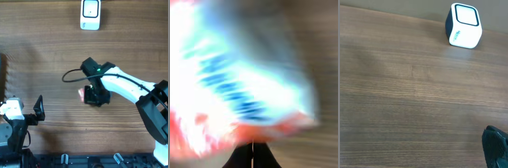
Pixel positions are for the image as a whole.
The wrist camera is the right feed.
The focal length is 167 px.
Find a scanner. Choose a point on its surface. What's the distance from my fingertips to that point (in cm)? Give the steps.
Where the fingertips would meet: at (399, 135), depth ≈ 9.5 cm
Scanner: at (464, 25), depth ≈ 46.6 cm
Forward = object depth − fingertip depth = 46.6 − 9.5 = 37.1 cm
Right of the fingertips ≈ 17.9 cm
Down from the fingertips ≈ -17.5 cm
Straight-line distance = √(forward² + right² + down²) = √(37.1² + 17.9² + (-17.5)²) = 44.8 cm
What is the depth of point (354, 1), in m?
0.557
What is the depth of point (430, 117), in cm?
29.0
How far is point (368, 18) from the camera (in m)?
0.518
